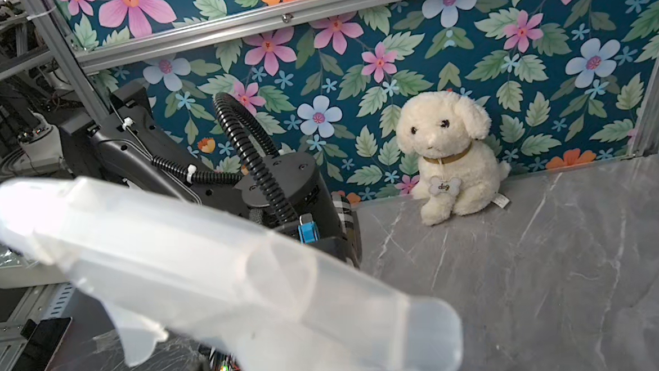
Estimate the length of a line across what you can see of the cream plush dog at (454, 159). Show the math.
True size ≈ 21.6 cm
Endpoints: (435, 92), (471, 213)
Size in the image = √((471 − 435)² + (213 − 92)²) = 126 px
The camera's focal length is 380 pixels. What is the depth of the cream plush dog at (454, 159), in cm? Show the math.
Depth = focal length × true size ÷ size in the image = 380 × 21.6 ÷ 126 = 65.1 cm
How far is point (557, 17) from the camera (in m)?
0.624
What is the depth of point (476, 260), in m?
0.645
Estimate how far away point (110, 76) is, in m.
0.691
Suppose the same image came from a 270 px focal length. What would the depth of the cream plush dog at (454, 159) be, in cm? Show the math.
Depth = focal length × true size ÷ size in the image = 270 × 21.6 ÷ 126 = 46.3 cm
